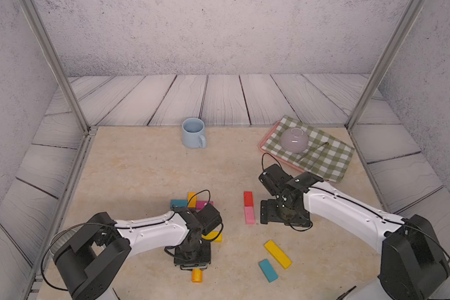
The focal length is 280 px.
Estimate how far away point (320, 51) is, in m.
1.009
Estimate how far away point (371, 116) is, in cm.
114.0
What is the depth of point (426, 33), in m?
0.847
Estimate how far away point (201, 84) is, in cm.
111.3
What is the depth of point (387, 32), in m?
0.950
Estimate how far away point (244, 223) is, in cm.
94.4
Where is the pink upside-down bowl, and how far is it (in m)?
(294, 140), 1.128 m
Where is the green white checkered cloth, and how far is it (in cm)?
(323, 148), 114.7 cm
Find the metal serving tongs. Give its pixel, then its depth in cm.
(327, 143), 115.5 cm
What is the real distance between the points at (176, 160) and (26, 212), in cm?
53.4
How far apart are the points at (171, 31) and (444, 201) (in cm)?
97.4
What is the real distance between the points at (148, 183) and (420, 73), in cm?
97.1
